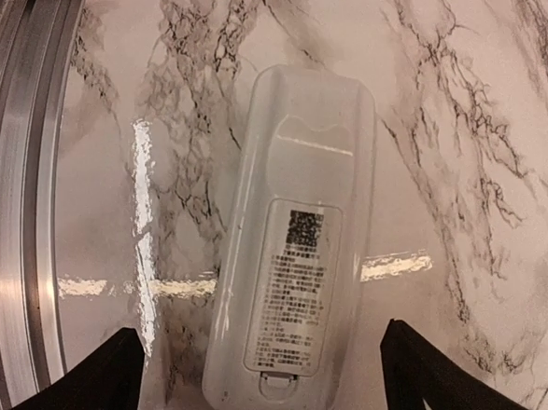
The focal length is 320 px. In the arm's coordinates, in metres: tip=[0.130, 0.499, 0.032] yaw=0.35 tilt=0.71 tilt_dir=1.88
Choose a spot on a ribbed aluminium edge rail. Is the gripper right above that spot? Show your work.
Ribbed aluminium edge rail: at (11, 196)
Where the gripper would land: (264, 345)
Offset right in the image ≈ -0.116 m
Offset up in the image ≈ 0.051 m
Image right, in the arm's axes = (cos(yaw), sin(yaw)) = (cos(0.35), sin(0.35)) = (0.939, 0.343)
Image up, in the arm's axes = (-sin(yaw), cos(yaw)) = (-0.343, 0.939)
Move = offset right × image right + offset up × image up = -0.116 × (0.939, 0.343) + 0.051 × (-0.343, 0.939) = (-0.126, 0.008) m
New position = tip + move = (0.130, 0.499) + (-0.126, 0.008) = (0.004, 0.507) m
Distance to move = √((-0.126)² + 0.008²) = 0.126 m
Lined up (within 0.02 m)? 0.126 ≥ 0.02, so no
